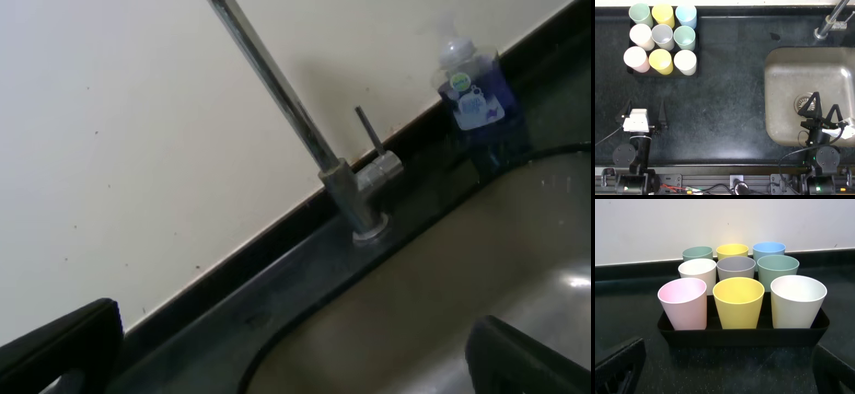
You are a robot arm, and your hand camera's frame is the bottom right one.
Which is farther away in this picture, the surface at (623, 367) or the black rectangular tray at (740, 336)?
The black rectangular tray at (740, 336)
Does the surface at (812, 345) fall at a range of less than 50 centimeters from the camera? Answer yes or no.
Yes
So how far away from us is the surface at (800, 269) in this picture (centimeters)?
About 51.9 centimeters
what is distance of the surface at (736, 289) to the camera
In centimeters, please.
About 30.7 centimeters
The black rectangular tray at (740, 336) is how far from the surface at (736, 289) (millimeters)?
About 82 millimeters
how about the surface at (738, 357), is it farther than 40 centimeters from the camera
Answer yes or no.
No
